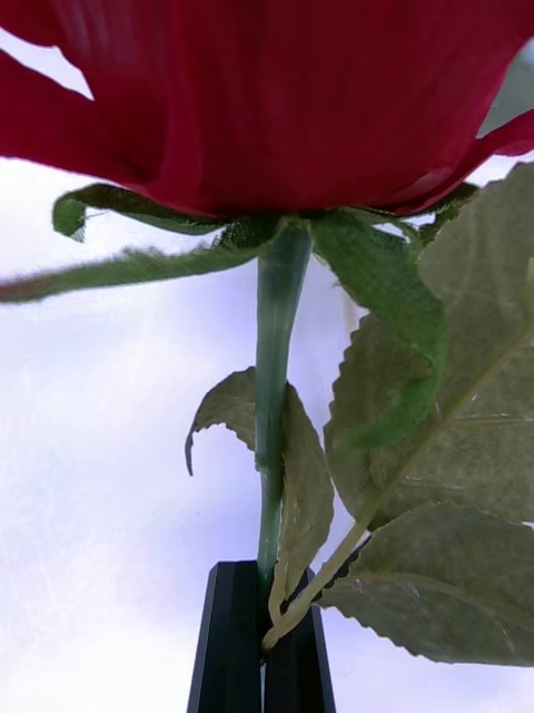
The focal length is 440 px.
range to the spot at pixel (37,647) (inches):
8.8
measured depth of the spot at pixel (40,624) (inches):
8.7
the spot at pixel (166,337) depth from viewpoint (inches):
7.6
the spot at pixel (165,628) depth (inches):
9.2
direct distance the spot at pixel (188,281)–the spot at pixel (40,624) (inches):
7.5
the spot at pixel (310,396) depth estimate (inches):
8.3
